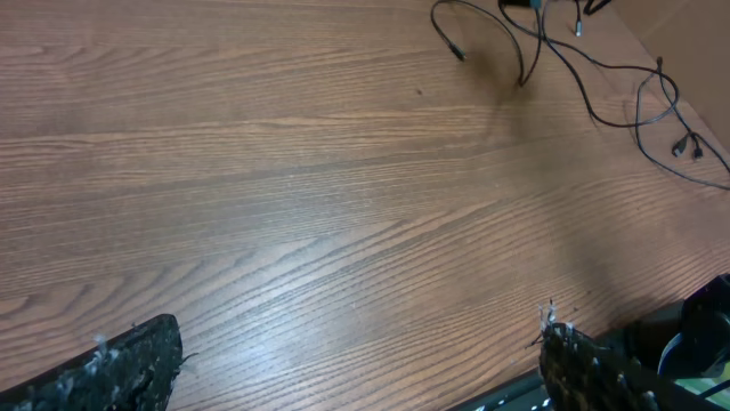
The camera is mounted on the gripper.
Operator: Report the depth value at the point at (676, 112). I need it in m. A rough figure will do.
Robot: approximately 0.77m
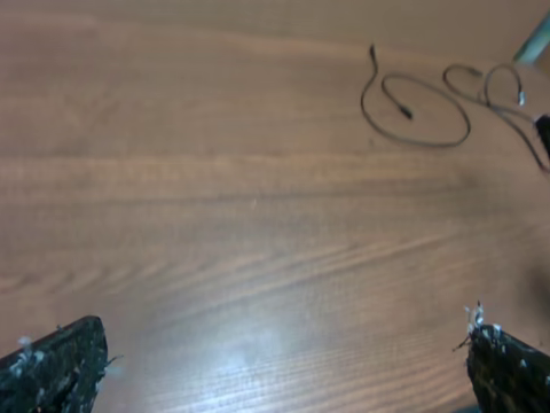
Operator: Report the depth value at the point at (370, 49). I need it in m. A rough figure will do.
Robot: approximately 0.84m
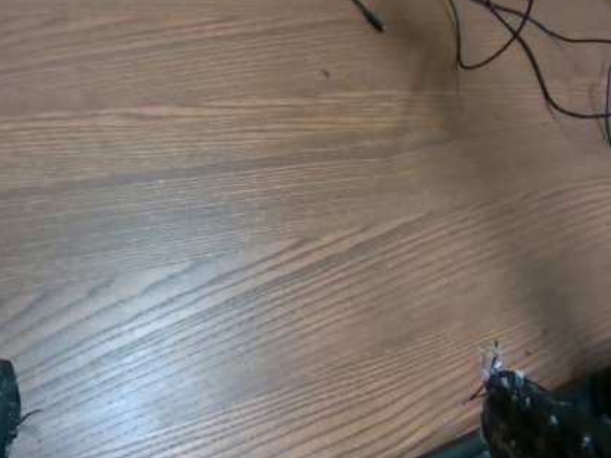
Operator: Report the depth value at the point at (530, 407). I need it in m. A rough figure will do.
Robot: approximately 0.09m
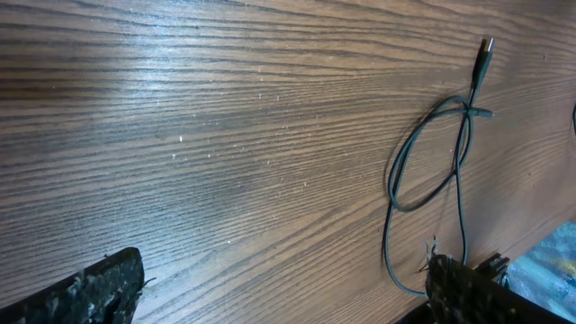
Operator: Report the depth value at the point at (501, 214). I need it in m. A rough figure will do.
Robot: approximately 0.46m
